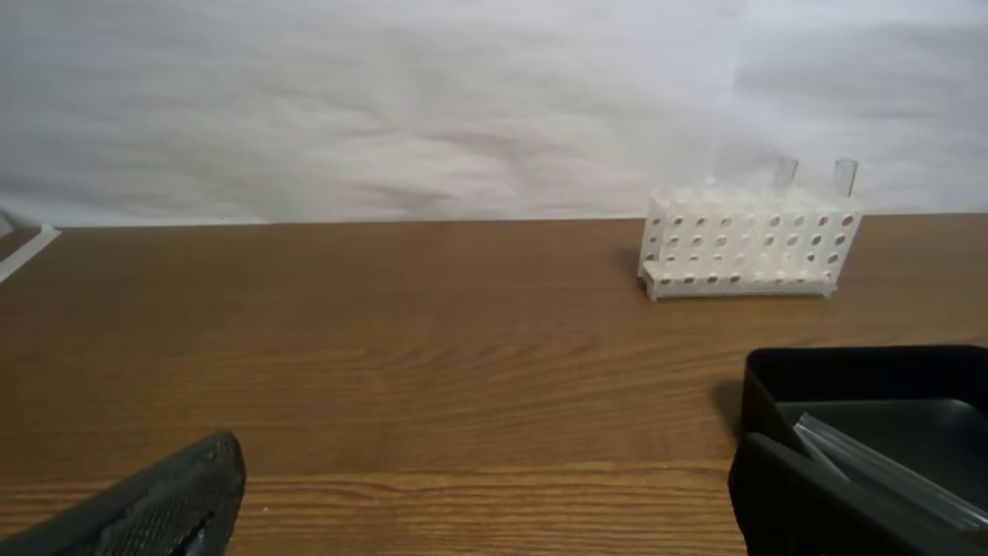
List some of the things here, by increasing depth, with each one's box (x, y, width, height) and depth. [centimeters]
- black plastic bin: [729, 346, 259, 210]; 34.4 cm
- white test tube rack: [639, 161, 224, 139]; 44.7 cm

